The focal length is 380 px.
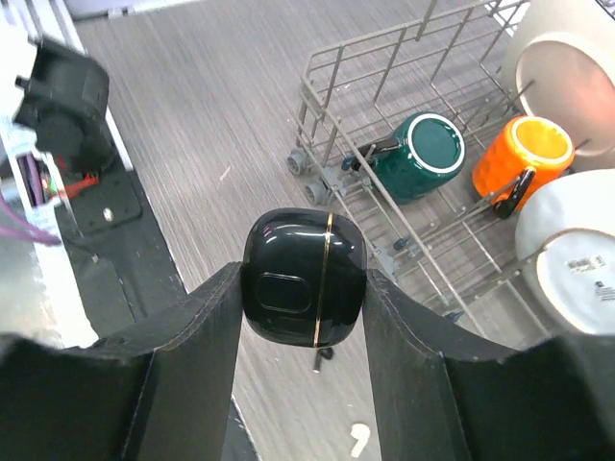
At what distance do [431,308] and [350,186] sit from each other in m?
0.187

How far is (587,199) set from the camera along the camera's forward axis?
33.0 cm

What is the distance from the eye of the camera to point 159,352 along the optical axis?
0.063 meters

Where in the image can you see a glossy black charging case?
[289,293]

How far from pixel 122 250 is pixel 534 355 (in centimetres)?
45.4

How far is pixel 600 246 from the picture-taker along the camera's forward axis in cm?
32.9

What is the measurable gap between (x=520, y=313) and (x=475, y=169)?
0.638 feet

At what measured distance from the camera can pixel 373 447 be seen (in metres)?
0.391

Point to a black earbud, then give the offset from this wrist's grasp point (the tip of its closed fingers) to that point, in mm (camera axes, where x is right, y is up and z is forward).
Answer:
(323,356), offset (19, -121, 264)

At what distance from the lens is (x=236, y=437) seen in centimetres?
37.5

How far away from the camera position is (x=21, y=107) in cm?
32.5

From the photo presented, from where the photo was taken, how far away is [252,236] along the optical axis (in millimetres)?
132

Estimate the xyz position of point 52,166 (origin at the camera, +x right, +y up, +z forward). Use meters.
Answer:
(-0.309, 0.077, 0.449)

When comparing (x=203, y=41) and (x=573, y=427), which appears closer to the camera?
(x=573, y=427)

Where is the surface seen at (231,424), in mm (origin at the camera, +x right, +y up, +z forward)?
(-79, -197, 379)

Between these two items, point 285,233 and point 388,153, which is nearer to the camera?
point 285,233

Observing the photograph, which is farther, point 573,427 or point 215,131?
point 215,131

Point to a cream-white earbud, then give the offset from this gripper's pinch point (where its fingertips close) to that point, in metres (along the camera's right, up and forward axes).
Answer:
(358, 440), offset (0.055, -0.200, 0.237)

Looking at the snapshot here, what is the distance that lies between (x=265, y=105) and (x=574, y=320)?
0.461 metres

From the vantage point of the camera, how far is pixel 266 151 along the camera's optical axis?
511 millimetres
